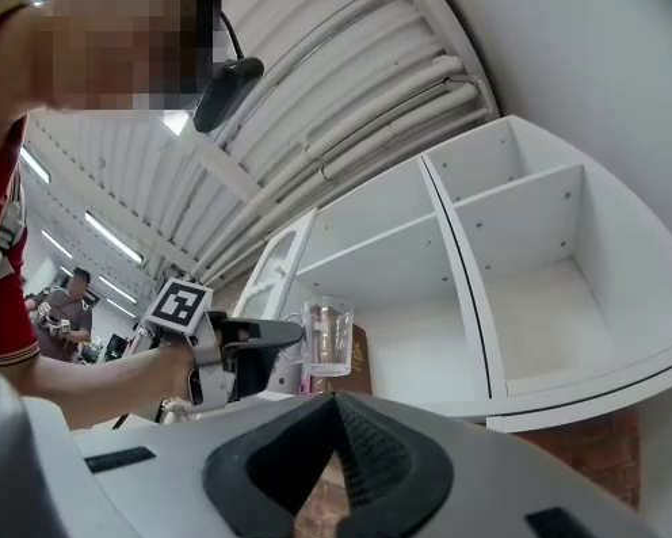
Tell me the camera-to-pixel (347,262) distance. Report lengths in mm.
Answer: 486 mm
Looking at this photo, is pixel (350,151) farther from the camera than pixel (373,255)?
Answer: Yep
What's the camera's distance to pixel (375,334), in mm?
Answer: 557 mm
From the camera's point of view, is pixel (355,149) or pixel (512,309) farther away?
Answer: Pixel (355,149)
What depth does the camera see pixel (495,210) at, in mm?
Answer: 312 mm
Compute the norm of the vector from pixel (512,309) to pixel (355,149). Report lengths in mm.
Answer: 1127 mm
